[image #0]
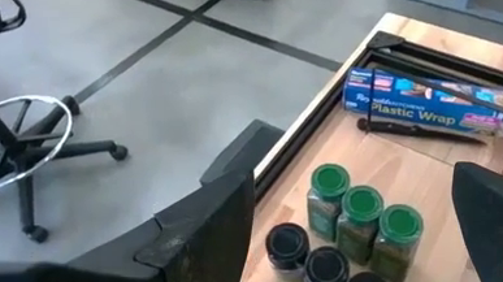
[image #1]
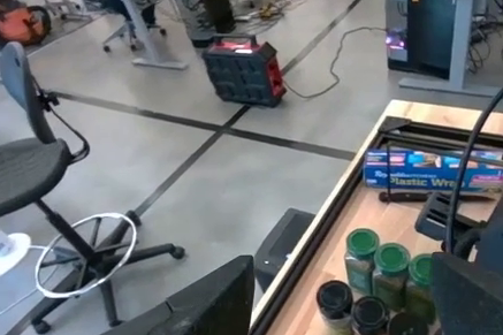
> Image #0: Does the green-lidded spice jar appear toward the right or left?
right
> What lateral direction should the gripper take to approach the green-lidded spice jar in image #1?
right
